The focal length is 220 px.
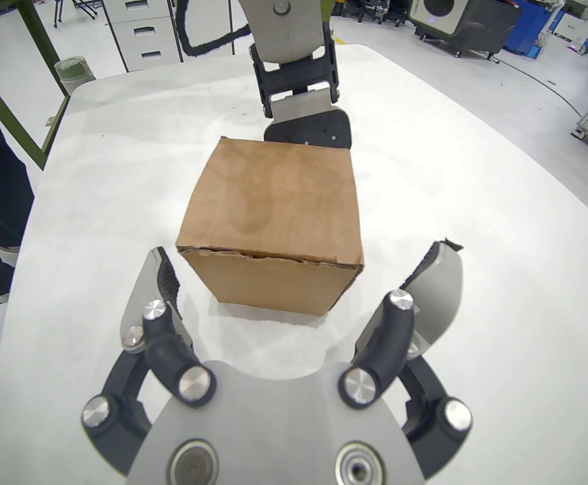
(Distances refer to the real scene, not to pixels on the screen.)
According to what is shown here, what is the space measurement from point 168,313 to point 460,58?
13.756ft

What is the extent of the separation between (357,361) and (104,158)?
32.6cm

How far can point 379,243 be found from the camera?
19.1 centimetres

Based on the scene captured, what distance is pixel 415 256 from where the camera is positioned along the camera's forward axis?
0.184 m

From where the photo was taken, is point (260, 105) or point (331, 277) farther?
point (260, 105)

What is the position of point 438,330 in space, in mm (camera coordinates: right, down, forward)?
(53, 32, 69)

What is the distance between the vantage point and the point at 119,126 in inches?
11.36

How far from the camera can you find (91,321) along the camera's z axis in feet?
0.513

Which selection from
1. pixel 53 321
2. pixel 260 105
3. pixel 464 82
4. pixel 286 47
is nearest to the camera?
pixel 286 47

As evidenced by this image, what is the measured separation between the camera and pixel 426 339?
0.235 ft

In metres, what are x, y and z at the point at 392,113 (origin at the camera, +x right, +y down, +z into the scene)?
(0.166, -0.180, 0.309)

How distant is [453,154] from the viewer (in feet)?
0.851

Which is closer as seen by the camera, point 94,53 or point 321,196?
point 321,196

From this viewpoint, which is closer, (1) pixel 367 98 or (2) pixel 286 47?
(2) pixel 286 47

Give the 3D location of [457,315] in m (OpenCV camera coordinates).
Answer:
(0.135, 0.061, 0.157)

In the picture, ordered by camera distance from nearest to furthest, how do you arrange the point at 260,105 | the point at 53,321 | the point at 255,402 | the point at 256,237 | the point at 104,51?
the point at 255,402 → the point at 256,237 → the point at 53,321 → the point at 260,105 → the point at 104,51

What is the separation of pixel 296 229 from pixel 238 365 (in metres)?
0.105

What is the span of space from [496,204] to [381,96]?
0.233 metres

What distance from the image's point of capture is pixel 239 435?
50 mm

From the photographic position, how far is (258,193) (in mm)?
105

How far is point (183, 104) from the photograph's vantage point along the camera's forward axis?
31.7 cm

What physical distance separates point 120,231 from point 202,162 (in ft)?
0.356

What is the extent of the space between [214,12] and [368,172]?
186.9cm
